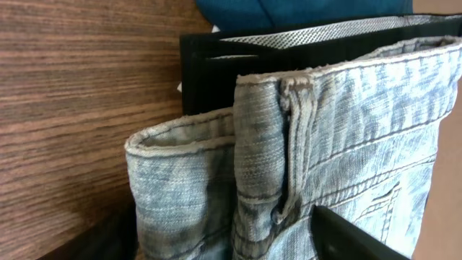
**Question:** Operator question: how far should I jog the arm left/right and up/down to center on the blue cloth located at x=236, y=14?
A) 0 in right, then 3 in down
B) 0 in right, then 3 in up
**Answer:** B

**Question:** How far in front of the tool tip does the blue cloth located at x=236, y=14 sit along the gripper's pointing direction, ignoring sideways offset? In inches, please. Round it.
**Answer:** 2 in

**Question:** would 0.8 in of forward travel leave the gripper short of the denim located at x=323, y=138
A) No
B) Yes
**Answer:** A

